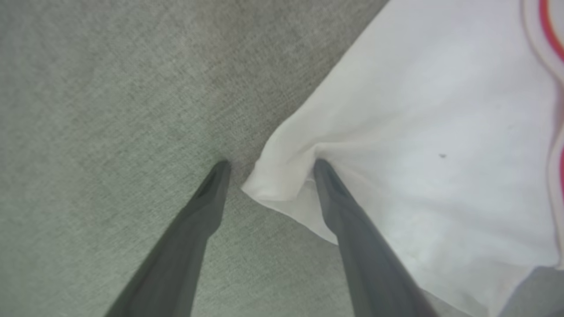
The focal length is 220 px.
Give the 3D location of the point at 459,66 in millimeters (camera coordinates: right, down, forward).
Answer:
(77, -37, 88)

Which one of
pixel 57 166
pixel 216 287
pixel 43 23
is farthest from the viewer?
pixel 216 287

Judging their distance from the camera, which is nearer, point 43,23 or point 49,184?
point 43,23

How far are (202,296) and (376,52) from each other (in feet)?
0.514

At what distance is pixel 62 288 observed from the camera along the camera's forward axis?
0.128m

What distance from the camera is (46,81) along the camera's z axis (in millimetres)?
87

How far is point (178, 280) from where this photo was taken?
0.192 feet

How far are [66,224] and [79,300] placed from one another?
61mm

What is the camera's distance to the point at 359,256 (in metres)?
0.064

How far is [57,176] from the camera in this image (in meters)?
0.102

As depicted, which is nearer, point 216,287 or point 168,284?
point 168,284

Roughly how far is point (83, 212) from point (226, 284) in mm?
85

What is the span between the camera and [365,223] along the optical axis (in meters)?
0.071

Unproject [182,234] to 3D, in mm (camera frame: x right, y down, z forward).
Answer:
(-31, 26, 68)

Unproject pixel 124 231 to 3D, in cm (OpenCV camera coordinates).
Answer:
(-8.3, 4.3, 11.3)

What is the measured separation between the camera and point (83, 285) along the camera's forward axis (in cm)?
12.6

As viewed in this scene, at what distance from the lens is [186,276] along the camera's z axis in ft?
0.200

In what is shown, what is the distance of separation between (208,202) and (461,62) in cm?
11.9

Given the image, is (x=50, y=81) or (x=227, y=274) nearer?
(x=50, y=81)

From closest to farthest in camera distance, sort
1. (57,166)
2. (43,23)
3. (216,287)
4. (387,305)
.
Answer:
(387,305)
(43,23)
(57,166)
(216,287)

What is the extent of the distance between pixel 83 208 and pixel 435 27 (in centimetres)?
18.7

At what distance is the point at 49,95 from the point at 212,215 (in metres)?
0.088

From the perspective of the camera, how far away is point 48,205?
0.353ft
